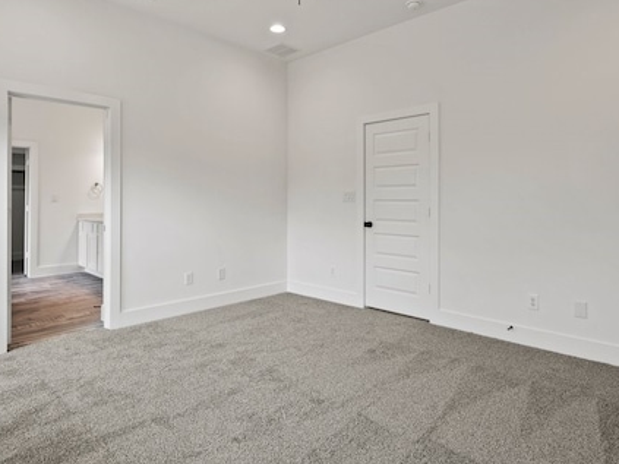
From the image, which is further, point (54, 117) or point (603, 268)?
point (54, 117)

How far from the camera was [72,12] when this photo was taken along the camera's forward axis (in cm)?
339

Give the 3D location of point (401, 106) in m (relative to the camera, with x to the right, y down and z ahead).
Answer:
(0.97, -1.35, 4.23)

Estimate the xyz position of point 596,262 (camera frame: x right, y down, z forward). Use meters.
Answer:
(2.21, 0.23, 3.20)

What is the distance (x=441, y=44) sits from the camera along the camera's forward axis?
3886mm

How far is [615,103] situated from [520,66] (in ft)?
2.56

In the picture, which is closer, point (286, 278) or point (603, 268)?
point (603, 268)

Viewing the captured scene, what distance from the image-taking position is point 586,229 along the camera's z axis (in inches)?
127

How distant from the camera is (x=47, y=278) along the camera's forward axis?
6297mm

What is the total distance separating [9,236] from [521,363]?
4.12 m

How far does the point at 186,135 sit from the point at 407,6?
2.60m

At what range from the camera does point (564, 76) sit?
3.24 metres

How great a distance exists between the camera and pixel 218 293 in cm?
465

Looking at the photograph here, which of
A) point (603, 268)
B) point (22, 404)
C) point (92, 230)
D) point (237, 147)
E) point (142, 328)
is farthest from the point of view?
point (92, 230)

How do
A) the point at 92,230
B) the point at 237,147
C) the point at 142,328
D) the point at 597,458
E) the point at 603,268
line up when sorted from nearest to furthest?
1. the point at 597,458
2. the point at 603,268
3. the point at 142,328
4. the point at 237,147
5. the point at 92,230

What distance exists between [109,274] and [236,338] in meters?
1.38

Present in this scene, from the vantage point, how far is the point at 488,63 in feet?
11.9

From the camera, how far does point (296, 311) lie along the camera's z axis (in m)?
4.49

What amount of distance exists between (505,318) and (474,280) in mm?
403

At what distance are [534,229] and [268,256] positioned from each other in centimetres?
301

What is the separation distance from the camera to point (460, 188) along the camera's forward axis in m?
3.87

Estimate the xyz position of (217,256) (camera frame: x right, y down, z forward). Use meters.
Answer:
(-1.08, 0.28, 4.65)

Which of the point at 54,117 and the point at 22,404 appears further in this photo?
the point at 54,117
